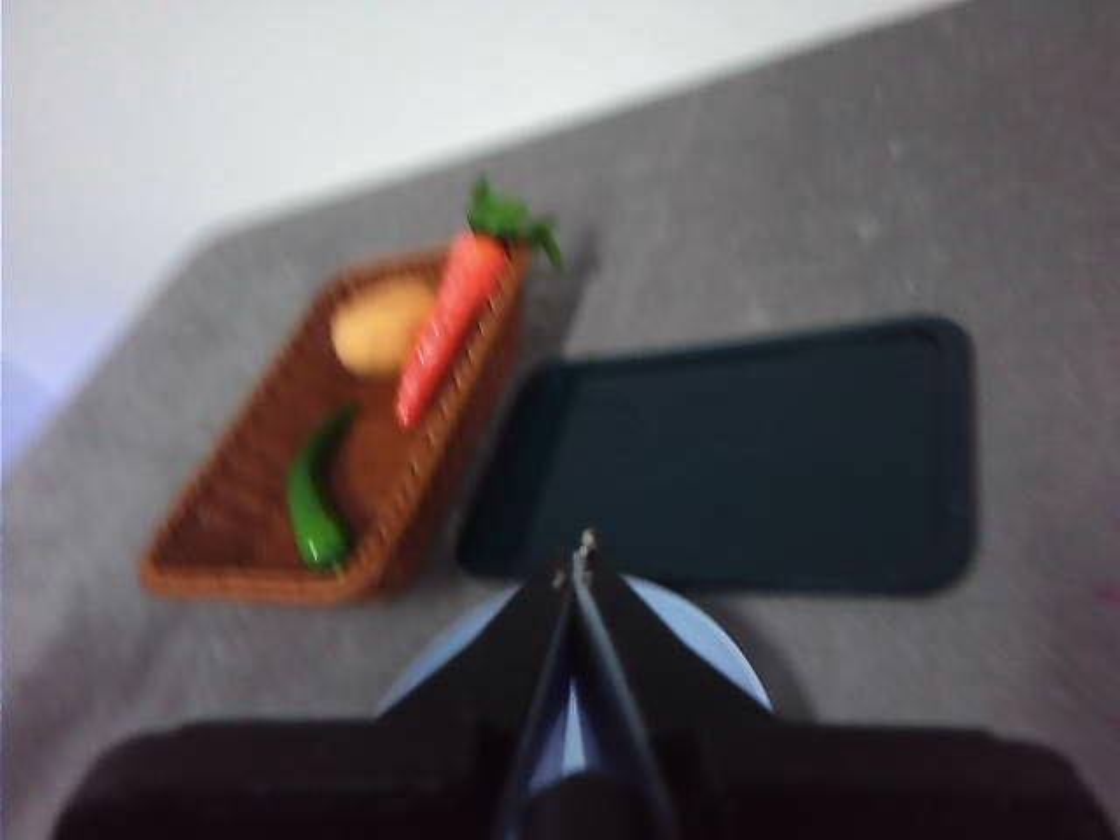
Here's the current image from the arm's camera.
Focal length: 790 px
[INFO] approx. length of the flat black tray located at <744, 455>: 10.5 inches
